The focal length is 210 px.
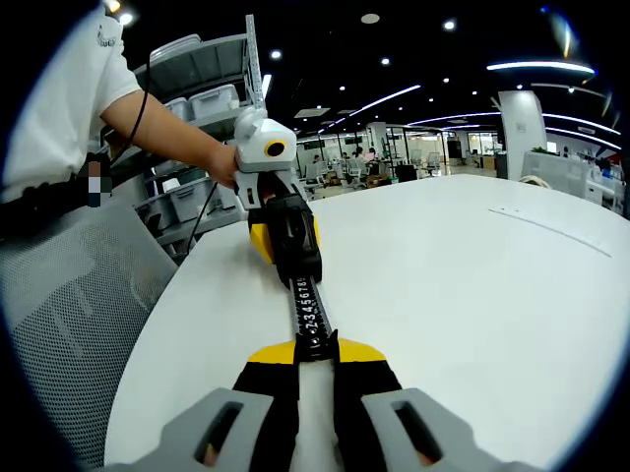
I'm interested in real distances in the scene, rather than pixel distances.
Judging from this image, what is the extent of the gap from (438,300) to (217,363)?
0.578ft

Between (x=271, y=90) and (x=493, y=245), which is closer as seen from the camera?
(x=493, y=245)

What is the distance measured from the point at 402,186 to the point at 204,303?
0.675 m

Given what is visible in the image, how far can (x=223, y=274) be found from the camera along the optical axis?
0.262 meters

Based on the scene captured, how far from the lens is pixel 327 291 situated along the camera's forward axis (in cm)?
19.0

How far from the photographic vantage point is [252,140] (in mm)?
226

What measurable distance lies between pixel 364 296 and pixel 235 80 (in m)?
1.860

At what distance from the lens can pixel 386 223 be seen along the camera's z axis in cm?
33.3

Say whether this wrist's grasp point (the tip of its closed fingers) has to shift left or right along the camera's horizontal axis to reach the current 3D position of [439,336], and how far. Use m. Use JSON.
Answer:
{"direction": "right", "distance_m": 0.076}

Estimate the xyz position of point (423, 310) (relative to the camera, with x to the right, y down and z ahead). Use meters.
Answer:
(0.080, 0.050, 0.138)

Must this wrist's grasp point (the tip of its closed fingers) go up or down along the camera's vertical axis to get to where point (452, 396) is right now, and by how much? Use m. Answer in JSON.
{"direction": "down", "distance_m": 0.018}

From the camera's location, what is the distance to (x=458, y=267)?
17.4 centimetres

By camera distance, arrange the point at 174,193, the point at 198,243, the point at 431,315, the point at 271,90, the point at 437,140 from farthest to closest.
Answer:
the point at 437,140 > the point at 271,90 > the point at 174,193 > the point at 198,243 > the point at 431,315

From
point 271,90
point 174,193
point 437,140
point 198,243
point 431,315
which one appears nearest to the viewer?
point 431,315

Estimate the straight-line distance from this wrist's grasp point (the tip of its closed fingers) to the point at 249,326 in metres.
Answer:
0.070

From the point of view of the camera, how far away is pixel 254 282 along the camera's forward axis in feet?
0.753

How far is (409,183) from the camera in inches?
27.85

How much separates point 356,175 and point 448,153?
303.0cm

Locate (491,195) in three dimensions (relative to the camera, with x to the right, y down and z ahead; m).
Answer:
(0.460, -0.129, 0.400)

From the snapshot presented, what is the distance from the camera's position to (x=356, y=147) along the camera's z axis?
529.1 cm

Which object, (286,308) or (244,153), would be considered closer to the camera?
(286,308)

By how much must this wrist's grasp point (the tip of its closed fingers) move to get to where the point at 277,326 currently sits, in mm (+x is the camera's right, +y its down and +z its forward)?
(-37, 4, 29)

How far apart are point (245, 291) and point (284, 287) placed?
0.149ft

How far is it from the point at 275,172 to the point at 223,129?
1.127m

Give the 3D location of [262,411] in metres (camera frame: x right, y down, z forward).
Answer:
(-0.017, 0.051, 0.047)

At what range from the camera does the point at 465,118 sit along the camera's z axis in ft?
14.029
